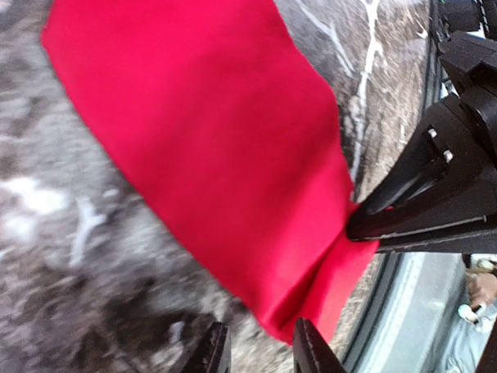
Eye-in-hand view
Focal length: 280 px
Fingertips to the red sock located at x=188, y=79, what's the distance? In cm, please. -> 8.6 centimetres
